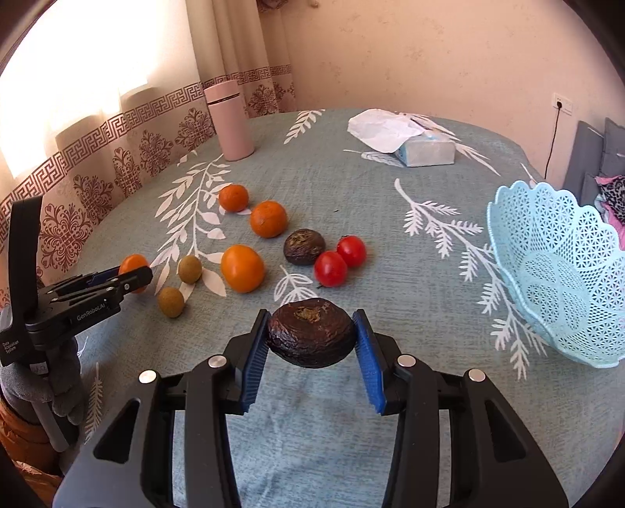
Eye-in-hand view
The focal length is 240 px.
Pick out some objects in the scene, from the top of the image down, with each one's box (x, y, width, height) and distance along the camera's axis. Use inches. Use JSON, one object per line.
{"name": "pink thermos bottle", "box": [204, 80, 50, 81], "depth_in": 14.0}
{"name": "tissue pack", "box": [395, 131, 61, 36], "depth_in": 11.8}
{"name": "red cherry tomato", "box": [337, 236, 29, 31], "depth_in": 7.9}
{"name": "red cherry tomato", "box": [314, 251, 34, 36], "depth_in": 7.4}
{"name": "small olive-brown fruit", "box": [177, 255, 25, 29], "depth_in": 8.5}

